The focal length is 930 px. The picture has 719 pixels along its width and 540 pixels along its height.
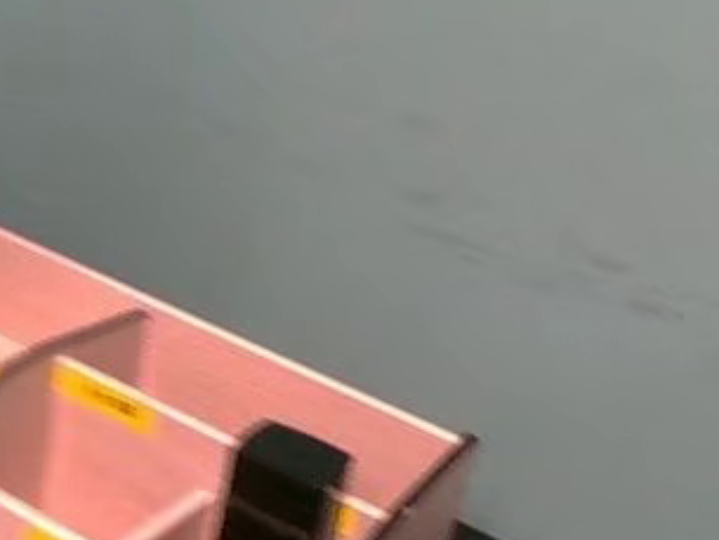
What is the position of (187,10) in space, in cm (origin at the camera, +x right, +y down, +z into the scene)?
(-10.4, -16.0, 59.3)

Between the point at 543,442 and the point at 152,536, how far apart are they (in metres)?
0.261

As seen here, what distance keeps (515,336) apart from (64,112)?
34.8 cm

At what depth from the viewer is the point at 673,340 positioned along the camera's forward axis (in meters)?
0.481

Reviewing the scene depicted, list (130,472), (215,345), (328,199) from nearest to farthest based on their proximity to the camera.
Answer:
(130,472), (215,345), (328,199)

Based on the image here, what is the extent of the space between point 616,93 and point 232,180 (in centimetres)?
25.4

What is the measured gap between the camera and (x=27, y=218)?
0.703 m

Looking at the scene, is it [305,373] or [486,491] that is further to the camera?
[486,491]

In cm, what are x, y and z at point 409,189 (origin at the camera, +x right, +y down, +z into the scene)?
(3.0, -4.6, 54.3)

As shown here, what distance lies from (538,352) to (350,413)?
165 mm

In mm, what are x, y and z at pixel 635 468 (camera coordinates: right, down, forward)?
(156, 112, 508)

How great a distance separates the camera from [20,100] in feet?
2.235

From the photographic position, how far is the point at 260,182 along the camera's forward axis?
1.951 feet

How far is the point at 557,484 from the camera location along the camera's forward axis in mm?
534

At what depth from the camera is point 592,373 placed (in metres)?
0.509

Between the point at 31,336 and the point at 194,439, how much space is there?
14.9 centimetres

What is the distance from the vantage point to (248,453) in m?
0.321

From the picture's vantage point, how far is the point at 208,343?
427 millimetres

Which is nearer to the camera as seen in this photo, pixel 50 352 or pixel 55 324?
pixel 50 352

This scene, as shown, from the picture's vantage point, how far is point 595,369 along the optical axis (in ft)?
1.666

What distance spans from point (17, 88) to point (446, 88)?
32.7 centimetres

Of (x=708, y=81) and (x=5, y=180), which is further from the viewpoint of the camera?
(x=5, y=180)

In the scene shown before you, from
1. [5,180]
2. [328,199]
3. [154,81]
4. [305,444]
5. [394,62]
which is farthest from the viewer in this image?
[5,180]
